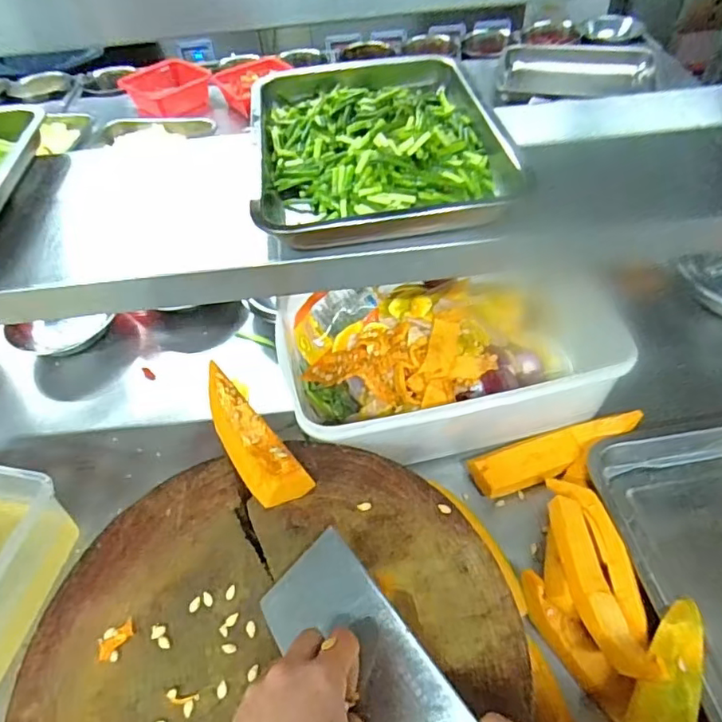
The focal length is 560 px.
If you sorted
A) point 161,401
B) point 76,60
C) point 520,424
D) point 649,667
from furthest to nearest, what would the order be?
point 76,60, point 161,401, point 520,424, point 649,667

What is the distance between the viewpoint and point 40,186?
0.692m

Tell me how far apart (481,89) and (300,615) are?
4.334 feet

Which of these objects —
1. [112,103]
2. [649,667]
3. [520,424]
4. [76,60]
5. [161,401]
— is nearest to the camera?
[649,667]

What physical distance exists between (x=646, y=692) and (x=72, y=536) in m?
0.576

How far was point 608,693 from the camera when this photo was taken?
0.487 meters

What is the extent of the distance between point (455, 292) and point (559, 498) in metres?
0.300

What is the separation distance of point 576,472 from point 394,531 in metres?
0.245

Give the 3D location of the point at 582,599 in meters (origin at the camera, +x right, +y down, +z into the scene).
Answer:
(0.198, 0.213, 0.502)

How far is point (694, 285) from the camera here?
2.675 ft

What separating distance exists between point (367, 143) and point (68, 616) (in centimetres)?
51.7

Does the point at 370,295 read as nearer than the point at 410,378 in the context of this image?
No

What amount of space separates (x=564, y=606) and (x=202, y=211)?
76.7 centimetres

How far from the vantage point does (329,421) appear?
0.724m

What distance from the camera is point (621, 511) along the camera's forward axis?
61.5cm

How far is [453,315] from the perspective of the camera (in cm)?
70.5

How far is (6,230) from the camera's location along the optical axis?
0.616 m

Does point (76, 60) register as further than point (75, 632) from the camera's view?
Yes

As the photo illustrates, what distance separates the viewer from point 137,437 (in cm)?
73.0

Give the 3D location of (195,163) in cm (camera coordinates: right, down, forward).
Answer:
(-28.2, -33.6, 95.9)

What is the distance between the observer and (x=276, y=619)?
17.64 inches

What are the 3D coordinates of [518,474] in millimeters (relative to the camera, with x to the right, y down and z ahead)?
(174, 125, 621)
